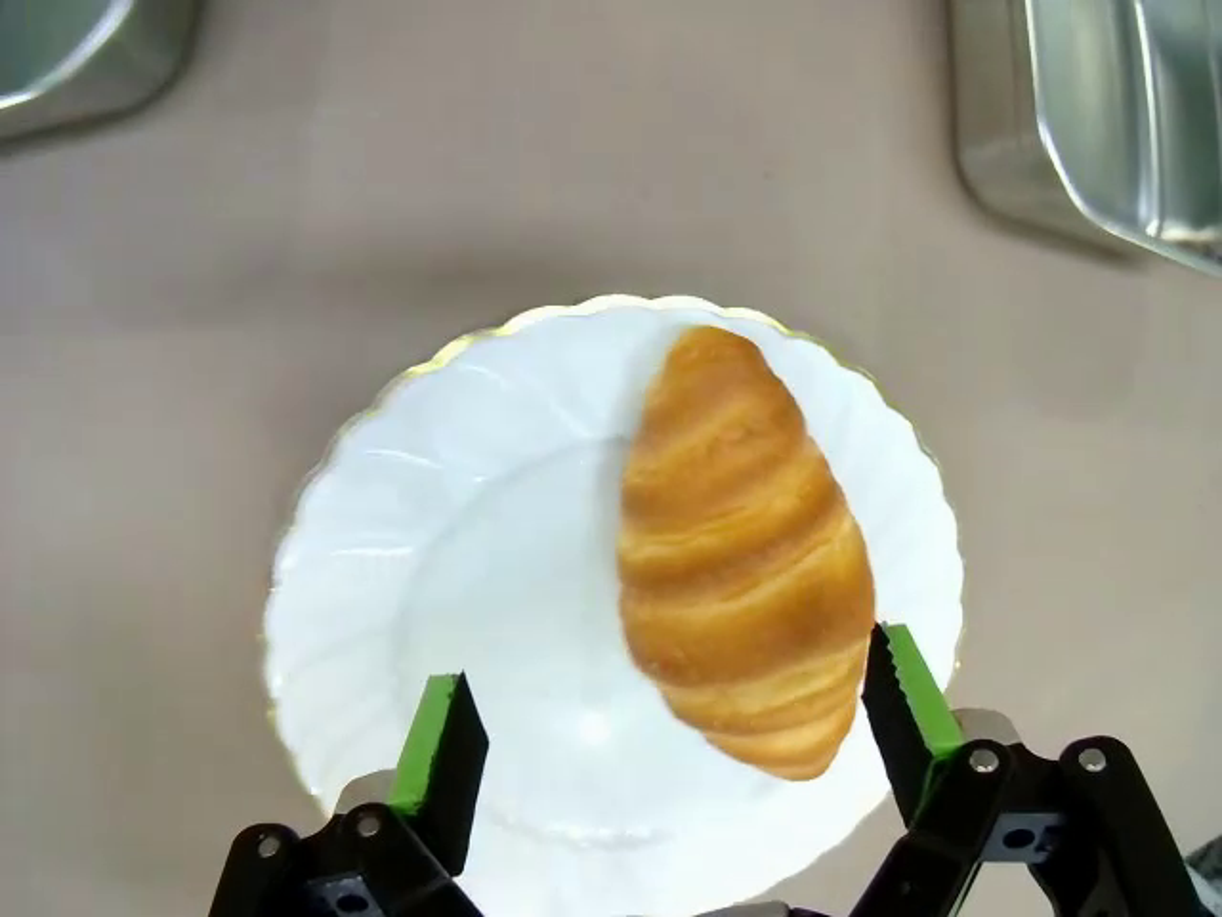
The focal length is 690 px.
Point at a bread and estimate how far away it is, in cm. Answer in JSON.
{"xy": [743, 553], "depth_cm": 16.1}
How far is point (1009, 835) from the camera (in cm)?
8.7
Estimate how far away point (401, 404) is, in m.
0.172
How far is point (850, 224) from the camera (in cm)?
19.2
